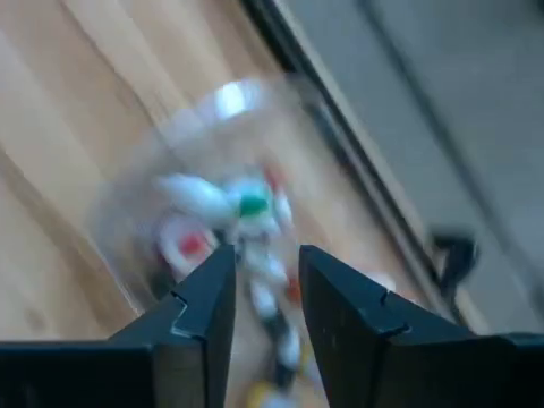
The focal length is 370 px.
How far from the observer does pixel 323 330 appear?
0.09 m

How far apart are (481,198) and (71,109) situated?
1541 mm

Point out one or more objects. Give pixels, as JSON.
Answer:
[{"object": "box", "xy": [207, 215]}]

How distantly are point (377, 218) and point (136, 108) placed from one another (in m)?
0.24

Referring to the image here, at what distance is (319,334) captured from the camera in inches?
3.59

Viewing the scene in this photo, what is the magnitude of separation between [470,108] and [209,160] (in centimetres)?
151.1

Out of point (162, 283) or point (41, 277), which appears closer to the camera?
point (41, 277)

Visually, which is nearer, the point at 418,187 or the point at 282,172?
the point at 282,172

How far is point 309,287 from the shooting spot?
0.315ft

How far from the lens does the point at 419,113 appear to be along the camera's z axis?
1.42m

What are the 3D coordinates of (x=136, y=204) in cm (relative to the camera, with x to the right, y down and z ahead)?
(-10.3, 0.0, 27.3)

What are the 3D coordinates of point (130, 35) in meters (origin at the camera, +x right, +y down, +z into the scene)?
(-0.113, -0.135, 0.285)

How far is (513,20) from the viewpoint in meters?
1.71

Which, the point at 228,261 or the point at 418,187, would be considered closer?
the point at 228,261

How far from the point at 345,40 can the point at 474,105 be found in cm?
60.4

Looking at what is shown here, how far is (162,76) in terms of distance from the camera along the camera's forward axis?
11.53 inches

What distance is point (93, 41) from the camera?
0.892 ft

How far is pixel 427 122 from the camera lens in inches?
56.05
